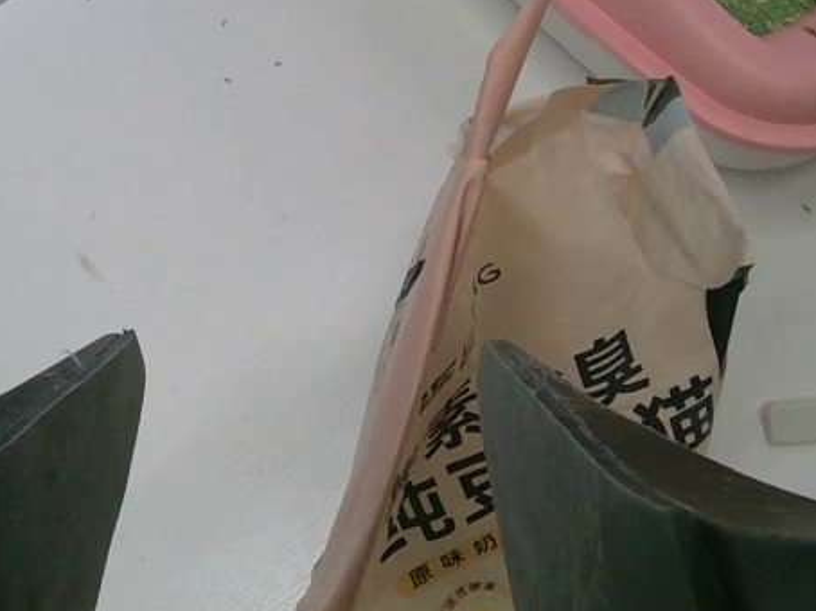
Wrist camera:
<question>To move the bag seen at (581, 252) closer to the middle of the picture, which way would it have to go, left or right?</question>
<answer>left</answer>
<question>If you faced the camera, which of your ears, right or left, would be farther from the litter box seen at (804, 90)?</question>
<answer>right</answer>
